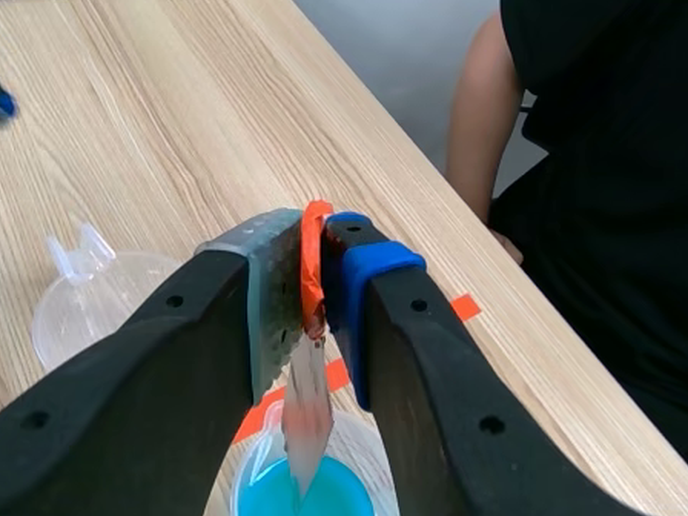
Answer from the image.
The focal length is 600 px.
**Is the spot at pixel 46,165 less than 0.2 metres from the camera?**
No

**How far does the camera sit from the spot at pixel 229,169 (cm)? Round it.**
54 centimetres

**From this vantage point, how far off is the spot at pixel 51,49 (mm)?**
575 millimetres

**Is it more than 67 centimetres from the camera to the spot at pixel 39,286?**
No

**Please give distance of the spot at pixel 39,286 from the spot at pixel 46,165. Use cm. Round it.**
12 centimetres

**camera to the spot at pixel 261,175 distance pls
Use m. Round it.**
0.54 metres

